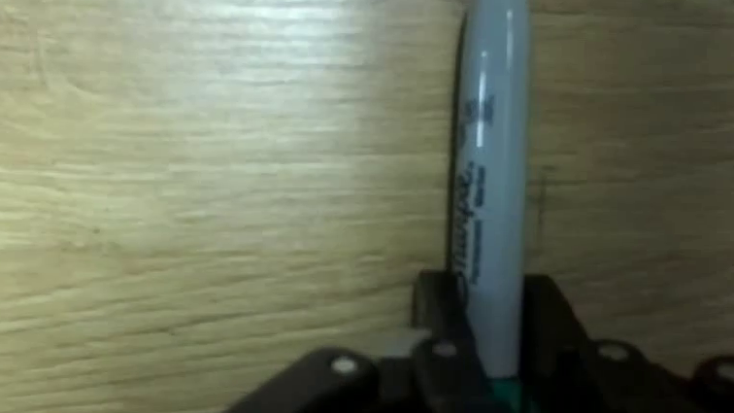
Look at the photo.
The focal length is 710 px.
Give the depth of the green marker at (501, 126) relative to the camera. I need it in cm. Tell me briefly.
About 16.4 cm.

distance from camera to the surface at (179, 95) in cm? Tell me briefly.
Estimated at 17.8 cm.

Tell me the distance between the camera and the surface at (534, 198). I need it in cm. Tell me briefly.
Roughly 18.8 cm.

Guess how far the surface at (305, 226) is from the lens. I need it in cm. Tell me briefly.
18.4 cm, roughly.

